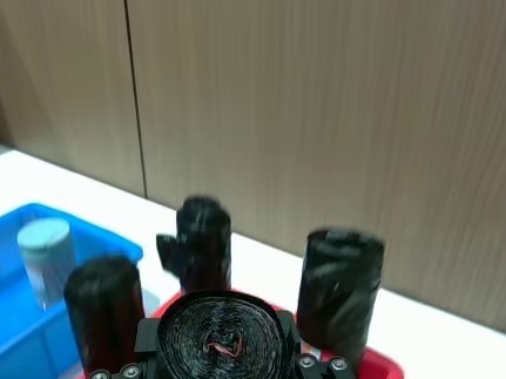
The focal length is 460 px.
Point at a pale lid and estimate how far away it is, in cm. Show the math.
Location: (45, 231)
Endpoints: (18, 241), (70, 230)
Size in pixels = √((70 - 18)² + (241 - 230)²) = 53 px
Physical size ≈ 4.7 cm
Distance = focal length · physical size / size in pixels = 460 · 4.7 / 53 = 40.8 cm
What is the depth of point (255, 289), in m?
0.490
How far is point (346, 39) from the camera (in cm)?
40.4
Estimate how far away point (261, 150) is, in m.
0.508
